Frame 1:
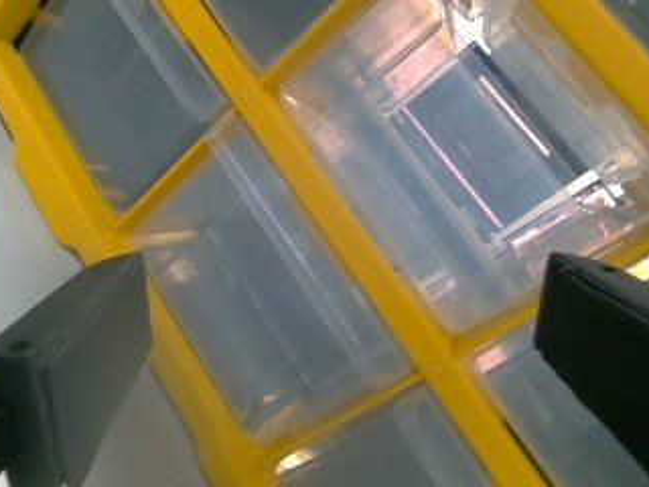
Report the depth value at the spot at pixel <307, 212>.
0.164 m

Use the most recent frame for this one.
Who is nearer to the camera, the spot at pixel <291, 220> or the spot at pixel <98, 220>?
the spot at pixel <291, 220>

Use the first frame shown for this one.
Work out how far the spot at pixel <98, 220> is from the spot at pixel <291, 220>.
0.093 m

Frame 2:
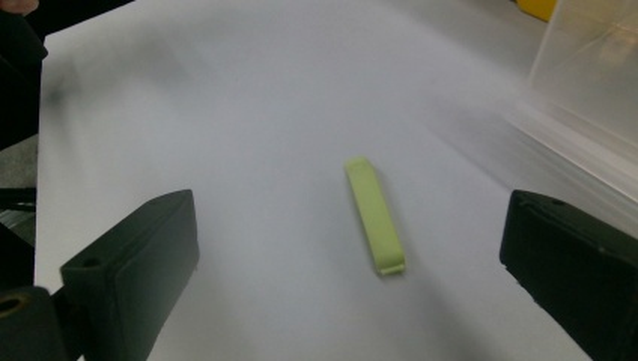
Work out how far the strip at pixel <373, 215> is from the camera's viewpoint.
0.156 m

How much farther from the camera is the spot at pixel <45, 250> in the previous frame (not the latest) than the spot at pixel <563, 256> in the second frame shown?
0.118 m

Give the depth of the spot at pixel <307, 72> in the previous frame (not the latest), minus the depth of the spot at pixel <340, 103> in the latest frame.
-0.050 m

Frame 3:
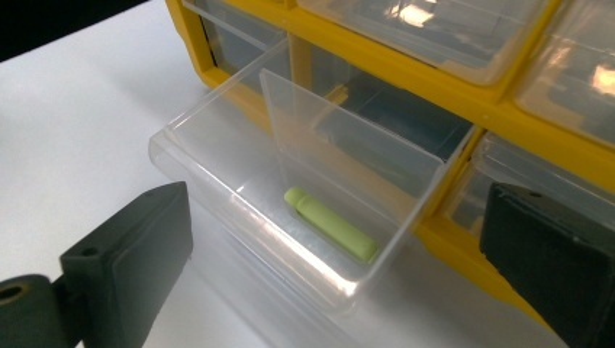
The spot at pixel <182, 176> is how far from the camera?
0.142 m

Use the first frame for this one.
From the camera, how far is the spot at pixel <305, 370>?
0.177 m

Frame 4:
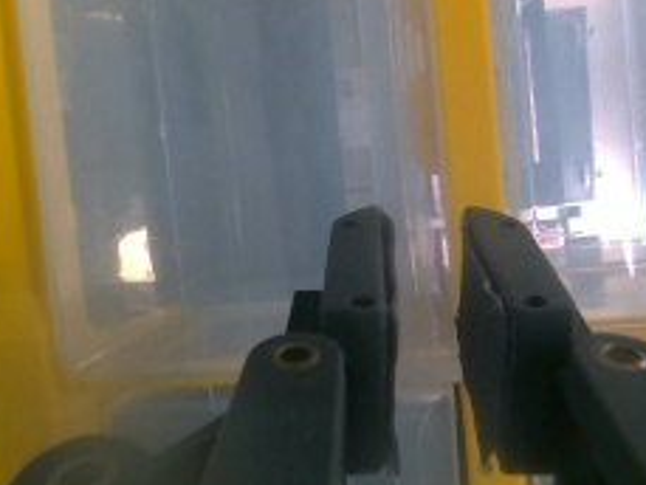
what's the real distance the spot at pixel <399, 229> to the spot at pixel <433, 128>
0.017 m

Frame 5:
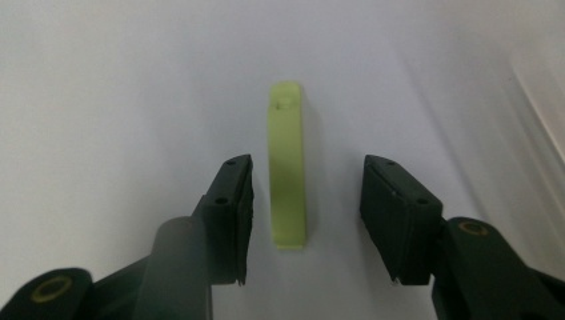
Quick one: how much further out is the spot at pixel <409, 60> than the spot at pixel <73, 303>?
0.068 m

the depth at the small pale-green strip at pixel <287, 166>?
0.111 m

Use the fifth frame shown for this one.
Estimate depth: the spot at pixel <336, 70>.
0.121 m

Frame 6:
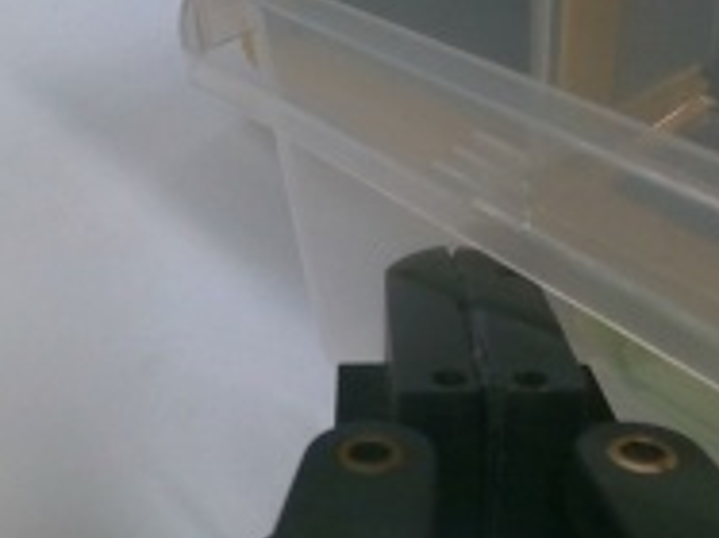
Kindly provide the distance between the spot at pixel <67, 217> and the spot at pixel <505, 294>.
0.198 m

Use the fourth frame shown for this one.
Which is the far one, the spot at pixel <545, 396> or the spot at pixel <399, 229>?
the spot at pixel <399, 229>

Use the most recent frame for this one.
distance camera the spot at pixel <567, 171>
0.078 m

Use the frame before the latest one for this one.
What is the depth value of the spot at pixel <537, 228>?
0.108 m

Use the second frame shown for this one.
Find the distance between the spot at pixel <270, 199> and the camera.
0.183 m

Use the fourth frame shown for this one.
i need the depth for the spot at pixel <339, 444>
0.059 m

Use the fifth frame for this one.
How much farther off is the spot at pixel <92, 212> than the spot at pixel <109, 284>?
0.077 m

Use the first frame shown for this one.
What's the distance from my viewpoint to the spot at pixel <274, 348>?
0.181 m

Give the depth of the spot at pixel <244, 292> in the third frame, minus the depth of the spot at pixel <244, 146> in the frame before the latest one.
0.079 m

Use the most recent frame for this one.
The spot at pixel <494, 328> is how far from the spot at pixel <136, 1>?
0.346 m

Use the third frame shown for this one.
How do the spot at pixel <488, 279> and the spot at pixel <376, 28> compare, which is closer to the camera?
the spot at pixel <376, 28>

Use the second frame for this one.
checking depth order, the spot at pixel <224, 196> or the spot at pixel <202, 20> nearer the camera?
the spot at pixel <224, 196>

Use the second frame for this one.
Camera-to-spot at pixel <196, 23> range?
0.312 m

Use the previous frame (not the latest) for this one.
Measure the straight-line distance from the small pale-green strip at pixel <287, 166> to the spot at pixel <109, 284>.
0.068 m

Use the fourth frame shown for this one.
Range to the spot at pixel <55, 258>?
0.118 m

